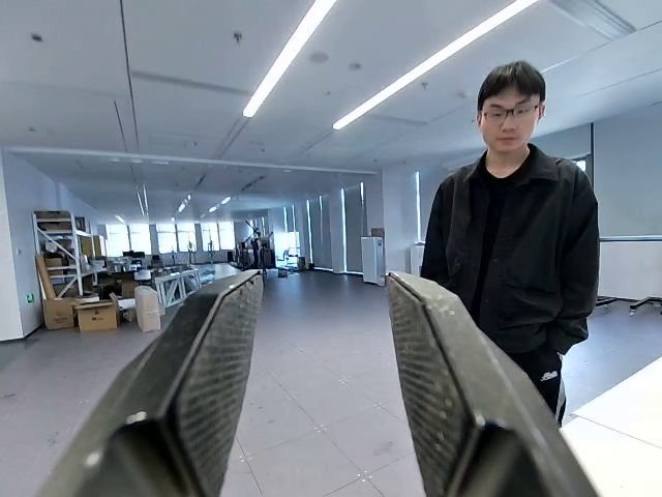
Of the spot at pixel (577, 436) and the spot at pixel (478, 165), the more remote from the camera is the spot at pixel (478, 165).
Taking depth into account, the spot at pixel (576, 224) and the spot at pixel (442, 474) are 110.8 centimetres apart.
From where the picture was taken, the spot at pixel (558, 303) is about 96.2 centimetres away.
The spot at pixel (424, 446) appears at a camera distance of 6.9 centimetres.
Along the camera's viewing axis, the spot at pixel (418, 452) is 7.3 centimetres out.
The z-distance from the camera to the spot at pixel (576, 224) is 91.1 centimetres.
